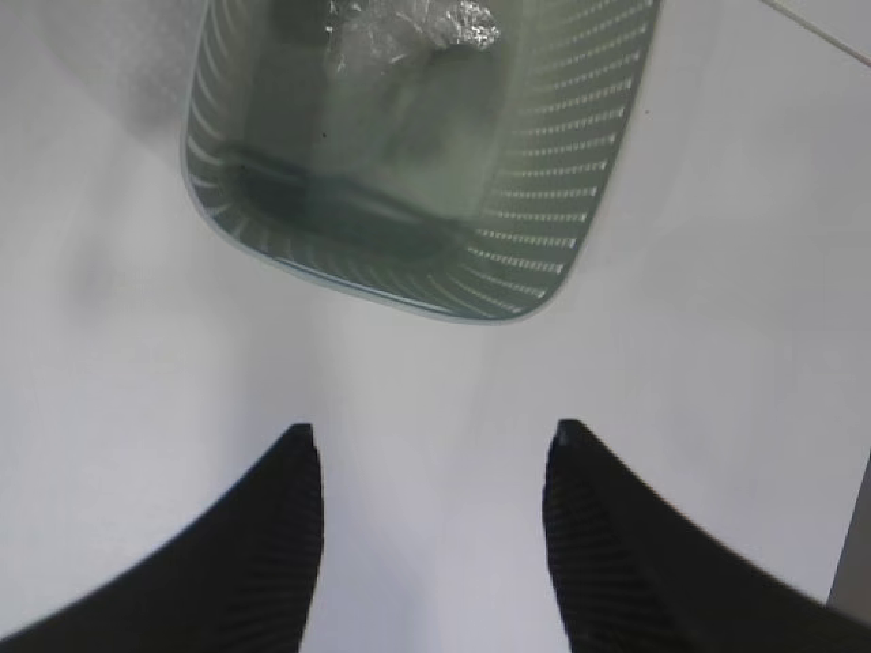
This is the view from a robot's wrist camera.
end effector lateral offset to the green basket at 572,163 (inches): 2.5 to the right
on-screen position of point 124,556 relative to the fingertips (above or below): below
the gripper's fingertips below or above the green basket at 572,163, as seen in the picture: below
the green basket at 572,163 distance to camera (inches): 11.3
